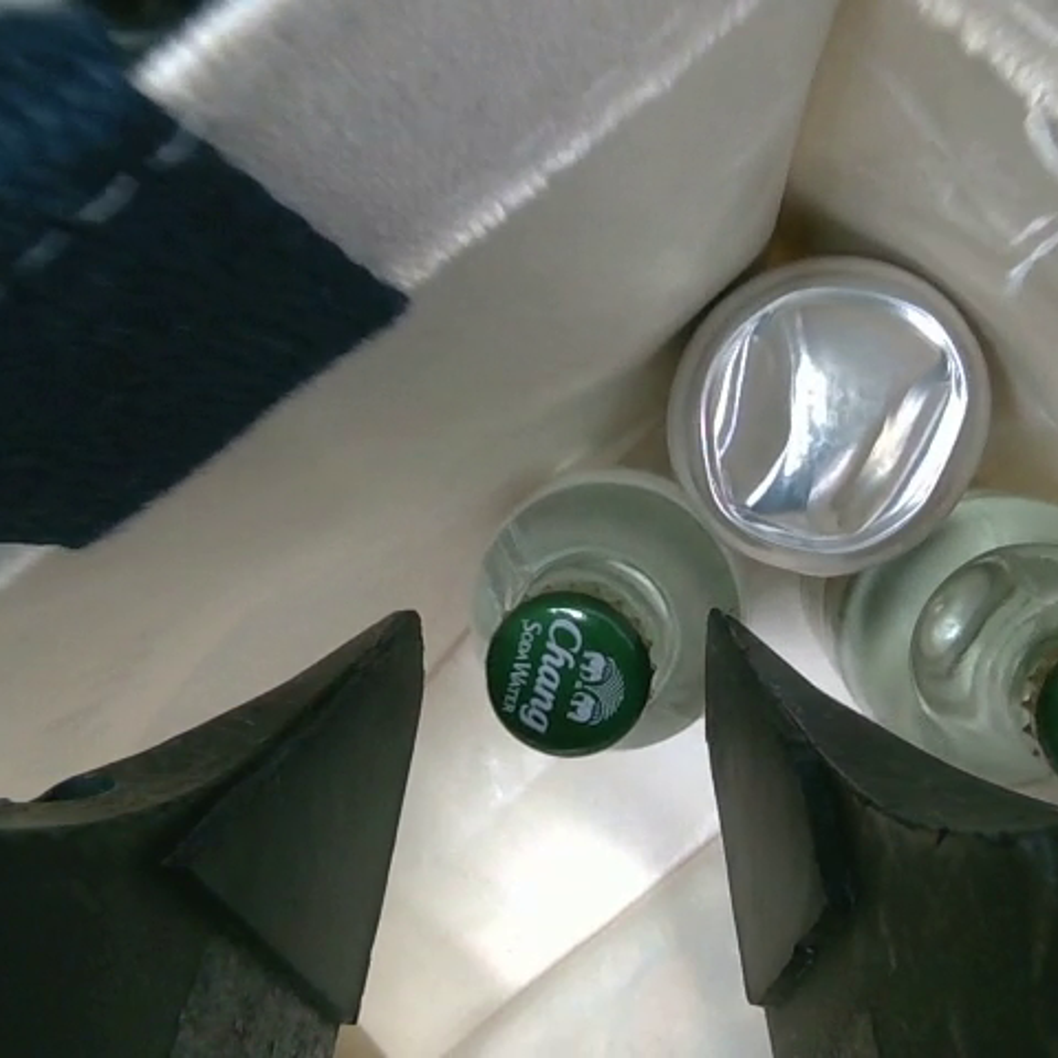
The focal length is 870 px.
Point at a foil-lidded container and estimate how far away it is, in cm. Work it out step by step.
Location: (829, 417)
Opposite edges: (751, 555), (905, 273)
Size in the image = sqrt((905 - 751)^2 + (555 - 273)^2) = 321 px
Real size: about 5.4 cm
Distance from the camera = focal length * real size / size in the image = 870 * 5.4 / 321 = 14.6 cm
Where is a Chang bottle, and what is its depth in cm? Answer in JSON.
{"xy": [558, 684], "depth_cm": 13.6}
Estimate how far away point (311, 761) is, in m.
0.092
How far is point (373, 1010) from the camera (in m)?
0.328
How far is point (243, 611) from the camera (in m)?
0.140
